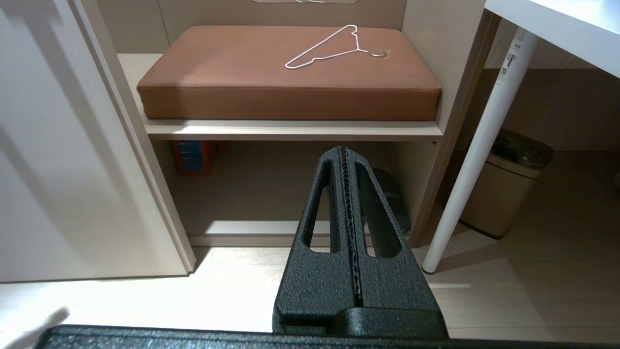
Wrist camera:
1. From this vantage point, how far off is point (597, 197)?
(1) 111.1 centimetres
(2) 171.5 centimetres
(1) 111.1 centimetres
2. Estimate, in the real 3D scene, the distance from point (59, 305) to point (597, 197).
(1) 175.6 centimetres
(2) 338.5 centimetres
(1) 175.6 centimetres
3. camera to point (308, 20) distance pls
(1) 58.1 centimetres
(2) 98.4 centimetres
(2) 98.4 centimetres
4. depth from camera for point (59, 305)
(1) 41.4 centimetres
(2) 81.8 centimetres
(2) 81.8 centimetres
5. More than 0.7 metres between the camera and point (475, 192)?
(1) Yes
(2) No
(1) Yes
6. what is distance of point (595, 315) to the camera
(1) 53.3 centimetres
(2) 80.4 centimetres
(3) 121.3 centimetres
(2) 80.4 centimetres
